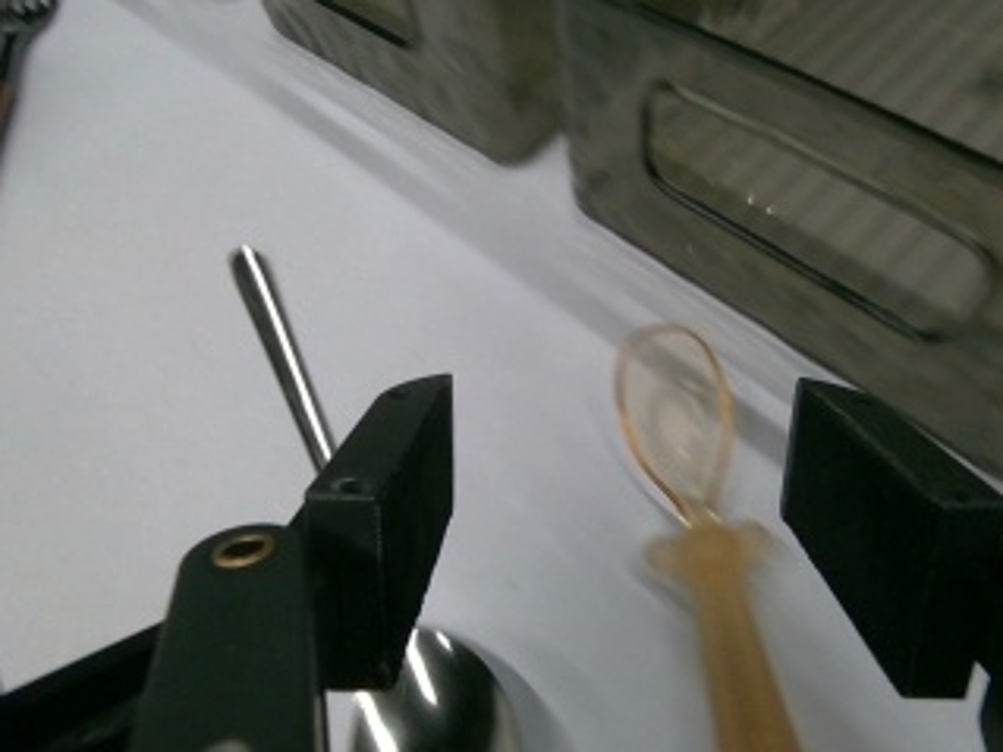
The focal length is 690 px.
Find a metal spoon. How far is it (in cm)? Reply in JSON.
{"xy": [444, 712], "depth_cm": 13.4}
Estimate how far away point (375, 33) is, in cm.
22.7
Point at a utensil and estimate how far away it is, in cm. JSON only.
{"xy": [671, 388], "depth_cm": 18.1}
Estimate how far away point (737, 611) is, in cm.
14.9
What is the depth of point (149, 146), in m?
0.259
